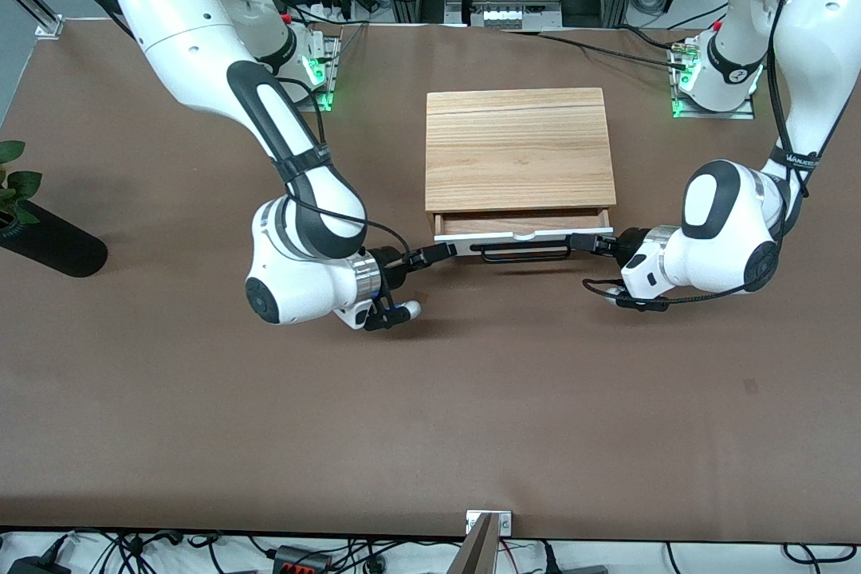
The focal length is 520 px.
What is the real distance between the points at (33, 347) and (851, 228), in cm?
177.5
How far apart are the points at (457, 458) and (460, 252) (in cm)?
42.5
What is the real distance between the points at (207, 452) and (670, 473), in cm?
89.5
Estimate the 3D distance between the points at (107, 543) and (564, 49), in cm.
143.4
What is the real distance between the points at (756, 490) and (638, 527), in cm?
23.6
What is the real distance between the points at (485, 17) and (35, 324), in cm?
191.8
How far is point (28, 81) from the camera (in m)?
1.30
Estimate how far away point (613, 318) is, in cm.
109.7
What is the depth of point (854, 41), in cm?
58.8
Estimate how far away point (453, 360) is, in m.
1.07
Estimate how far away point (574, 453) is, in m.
1.01
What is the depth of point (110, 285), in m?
1.13
